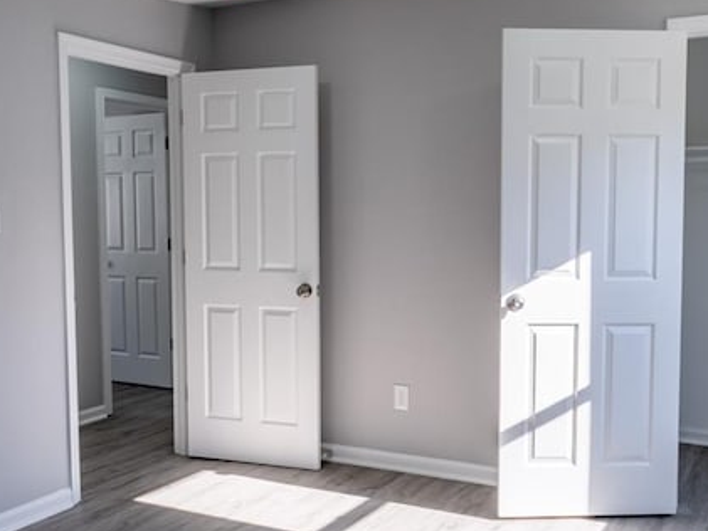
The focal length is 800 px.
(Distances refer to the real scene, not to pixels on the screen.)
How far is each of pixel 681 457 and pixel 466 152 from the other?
2.03 m

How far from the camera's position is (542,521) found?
11.1 ft

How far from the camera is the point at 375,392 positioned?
13.7 feet

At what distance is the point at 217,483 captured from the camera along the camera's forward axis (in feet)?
13.2

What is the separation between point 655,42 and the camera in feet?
10.7

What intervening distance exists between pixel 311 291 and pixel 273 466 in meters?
0.96

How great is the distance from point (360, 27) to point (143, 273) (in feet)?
9.42

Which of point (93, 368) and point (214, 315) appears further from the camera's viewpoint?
point (93, 368)

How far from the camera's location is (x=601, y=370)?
336cm

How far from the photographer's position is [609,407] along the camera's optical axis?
3374 millimetres

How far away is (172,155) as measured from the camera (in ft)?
14.7

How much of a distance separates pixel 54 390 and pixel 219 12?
2242 mm

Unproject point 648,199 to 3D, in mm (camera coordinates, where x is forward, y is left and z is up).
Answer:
(3284, -1239, 280)

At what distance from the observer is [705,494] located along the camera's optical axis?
11.9ft

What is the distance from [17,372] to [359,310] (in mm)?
1626

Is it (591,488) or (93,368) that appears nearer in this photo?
(591,488)

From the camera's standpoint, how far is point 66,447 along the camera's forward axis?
12.4 ft

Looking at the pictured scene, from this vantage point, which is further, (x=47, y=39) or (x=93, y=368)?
(x=93, y=368)

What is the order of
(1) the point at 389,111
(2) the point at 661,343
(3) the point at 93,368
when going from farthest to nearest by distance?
(3) the point at 93,368 > (1) the point at 389,111 > (2) the point at 661,343

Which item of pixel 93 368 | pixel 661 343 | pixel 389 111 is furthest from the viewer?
pixel 93 368

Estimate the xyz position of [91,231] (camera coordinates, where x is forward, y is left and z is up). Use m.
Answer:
(5.26, 1.68, 0.22)

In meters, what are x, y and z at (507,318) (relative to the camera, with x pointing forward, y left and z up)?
(3.39, -0.66, -0.23)

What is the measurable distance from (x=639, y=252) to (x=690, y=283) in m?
1.31
